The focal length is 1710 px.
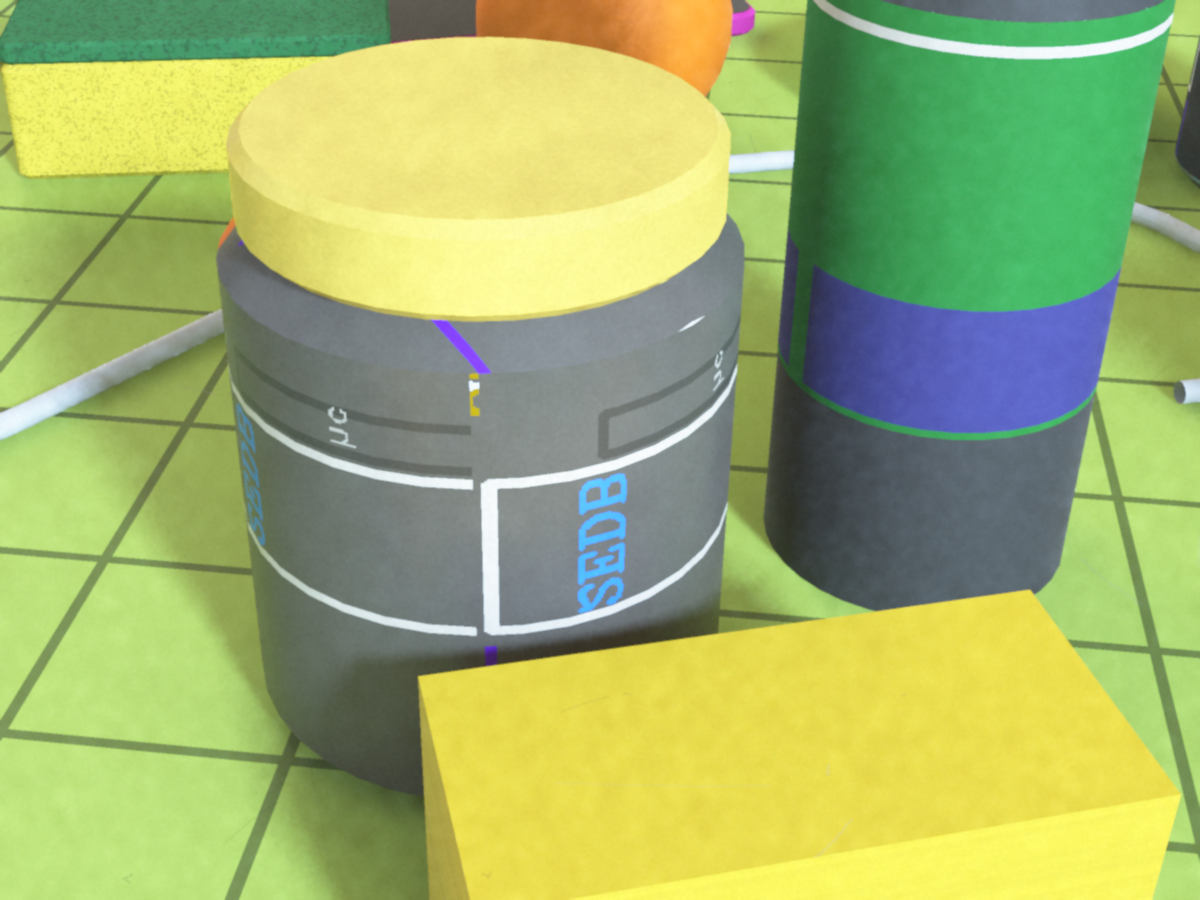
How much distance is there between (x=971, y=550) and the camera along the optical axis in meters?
0.313

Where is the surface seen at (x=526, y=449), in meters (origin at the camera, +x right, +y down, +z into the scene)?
(-0.010, 0.000, 0.235)

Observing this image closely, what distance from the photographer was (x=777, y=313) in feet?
1.384

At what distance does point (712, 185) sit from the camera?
0.239 m

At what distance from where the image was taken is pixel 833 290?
0.296 metres

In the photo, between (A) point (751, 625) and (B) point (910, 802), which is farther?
(A) point (751, 625)

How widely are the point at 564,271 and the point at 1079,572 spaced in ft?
0.506

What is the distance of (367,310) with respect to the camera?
23.1cm

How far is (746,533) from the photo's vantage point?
1.126 ft

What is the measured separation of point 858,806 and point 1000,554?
11.2 cm

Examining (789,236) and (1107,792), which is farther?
(789,236)

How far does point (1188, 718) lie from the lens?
299mm

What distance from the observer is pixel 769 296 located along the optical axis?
0.429 m

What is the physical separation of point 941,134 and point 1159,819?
0.111m

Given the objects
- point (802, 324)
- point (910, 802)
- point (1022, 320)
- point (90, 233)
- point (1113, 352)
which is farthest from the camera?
point (90, 233)

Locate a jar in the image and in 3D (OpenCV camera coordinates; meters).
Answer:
(475,371), at (-0.017, -0.010, 0.228)

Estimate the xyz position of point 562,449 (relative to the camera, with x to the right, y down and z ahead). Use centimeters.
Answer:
(-0.5, 0.0, 23.7)

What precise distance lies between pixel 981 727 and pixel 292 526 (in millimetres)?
104
